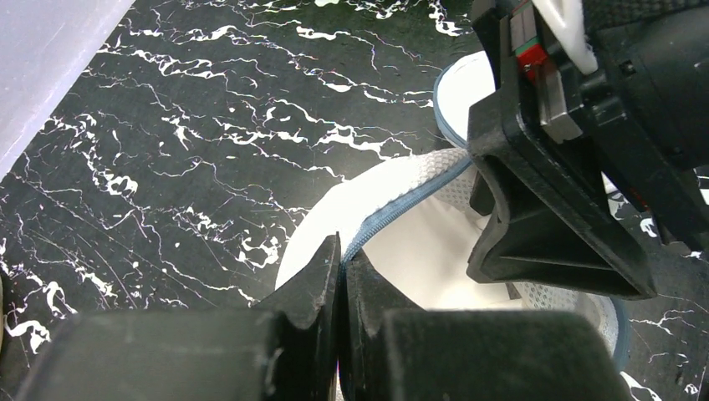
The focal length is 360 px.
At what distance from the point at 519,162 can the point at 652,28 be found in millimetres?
55

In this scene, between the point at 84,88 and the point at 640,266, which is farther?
the point at 84,88

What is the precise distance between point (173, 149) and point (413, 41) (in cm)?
28.1

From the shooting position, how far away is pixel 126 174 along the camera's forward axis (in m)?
0.400

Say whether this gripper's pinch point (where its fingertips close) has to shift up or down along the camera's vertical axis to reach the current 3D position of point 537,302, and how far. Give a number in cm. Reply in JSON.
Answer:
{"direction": "down", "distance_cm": 3.8}

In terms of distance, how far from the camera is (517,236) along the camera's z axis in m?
0.147

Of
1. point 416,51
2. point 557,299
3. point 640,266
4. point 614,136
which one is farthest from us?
point 416,51

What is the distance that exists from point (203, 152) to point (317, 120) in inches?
5.03

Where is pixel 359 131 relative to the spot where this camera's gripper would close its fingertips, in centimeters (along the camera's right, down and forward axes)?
(1.3, -8.8, 19.8)

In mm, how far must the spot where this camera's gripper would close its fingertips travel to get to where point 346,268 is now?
36

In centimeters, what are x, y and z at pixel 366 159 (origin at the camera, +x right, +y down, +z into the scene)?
(1.7, -4.1, 33.5)

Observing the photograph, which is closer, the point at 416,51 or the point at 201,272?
the point at 201,272

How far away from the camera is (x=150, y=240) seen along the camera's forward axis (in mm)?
362

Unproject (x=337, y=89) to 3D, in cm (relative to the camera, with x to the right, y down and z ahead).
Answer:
(-1.1, -11.7, 37.0)

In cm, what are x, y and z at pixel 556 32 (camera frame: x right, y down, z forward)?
(5.5, -4.6, 9.5)

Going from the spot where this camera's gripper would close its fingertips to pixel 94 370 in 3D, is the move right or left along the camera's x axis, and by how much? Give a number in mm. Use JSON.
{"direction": "left", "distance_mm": 19}

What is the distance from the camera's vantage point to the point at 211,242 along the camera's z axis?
0.344m

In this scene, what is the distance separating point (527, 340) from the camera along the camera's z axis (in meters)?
0.031

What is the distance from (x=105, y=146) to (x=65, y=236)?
110 mm

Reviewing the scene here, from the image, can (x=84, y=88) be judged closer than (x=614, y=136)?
No

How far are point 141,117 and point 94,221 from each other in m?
0.131

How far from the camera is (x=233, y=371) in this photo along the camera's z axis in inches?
1.29

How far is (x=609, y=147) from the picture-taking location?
3.83 inches

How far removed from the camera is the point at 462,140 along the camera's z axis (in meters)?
0.266

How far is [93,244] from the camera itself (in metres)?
0.377

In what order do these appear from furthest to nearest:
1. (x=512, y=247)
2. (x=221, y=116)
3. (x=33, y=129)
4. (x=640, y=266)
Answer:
(x=33, y=129), (x=221, y=116), (x=512, y=247), (x=640, y=266)

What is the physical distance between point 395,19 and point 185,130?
10.19 inches
